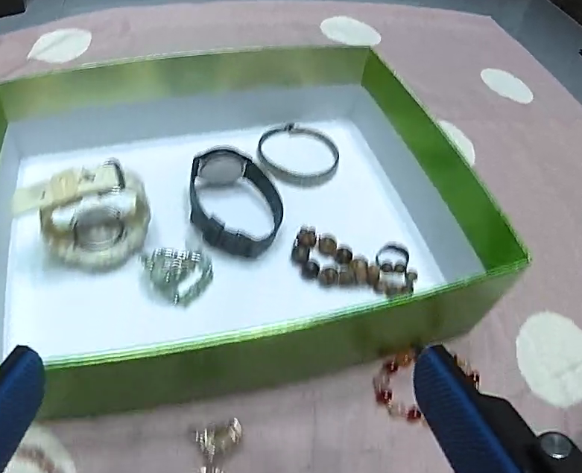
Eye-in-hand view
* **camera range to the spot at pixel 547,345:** 270 millimetres
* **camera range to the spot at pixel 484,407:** 88 millimetres
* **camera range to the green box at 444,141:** 266 millimetres
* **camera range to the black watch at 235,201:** 304 millimetres
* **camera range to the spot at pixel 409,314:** 203 millimetres
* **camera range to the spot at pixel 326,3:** 523 millimetres
